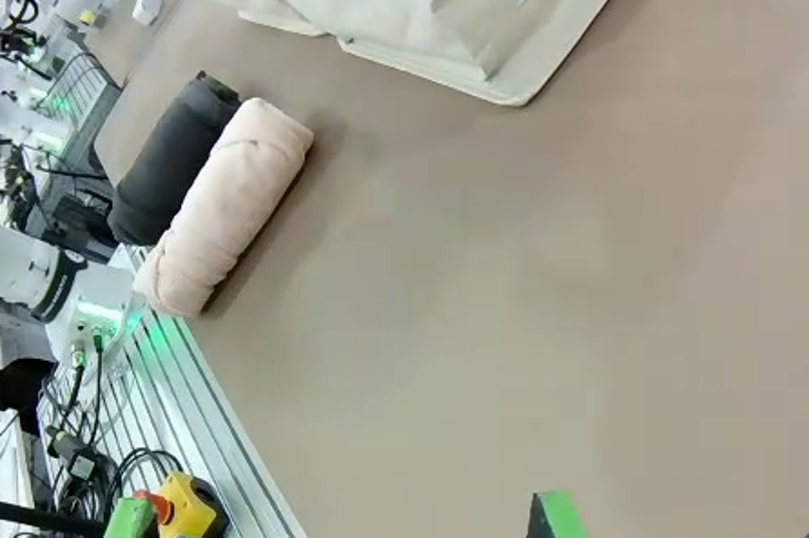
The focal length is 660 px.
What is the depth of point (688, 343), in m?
0.31
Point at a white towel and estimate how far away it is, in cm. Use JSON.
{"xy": [251, 169], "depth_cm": 55.0}
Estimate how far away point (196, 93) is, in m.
0.68
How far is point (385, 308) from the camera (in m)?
0.46
